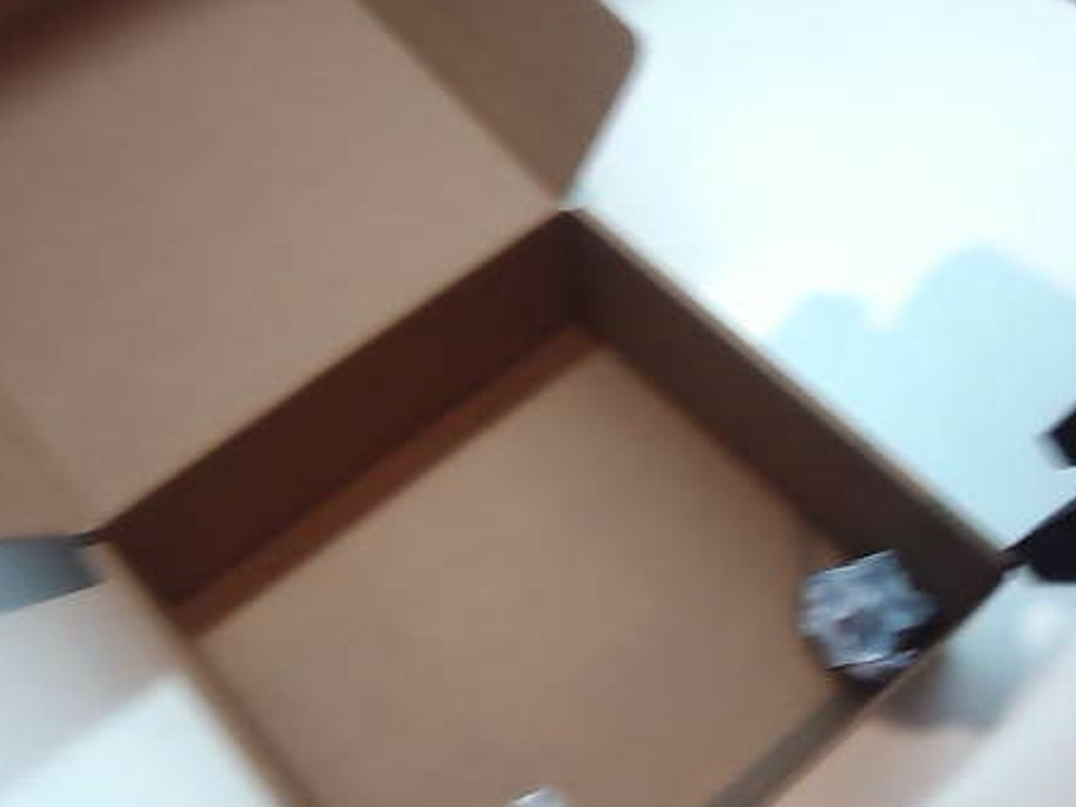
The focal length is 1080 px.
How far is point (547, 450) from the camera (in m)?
0.401
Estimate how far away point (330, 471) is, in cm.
39.0
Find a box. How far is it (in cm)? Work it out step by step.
Pixel: (206, 278)
Endpoints: (71, 539), (621, 30)
Size in the image = sqrt((621 - 71)**2 + (539 - 30)**2) = 749 px
Physical size ~ 24.0 cm
Depth = focal length * physical size / size in the image = 1080 * 24.0 / 749 = 34.6 cm
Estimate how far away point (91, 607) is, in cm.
39.0
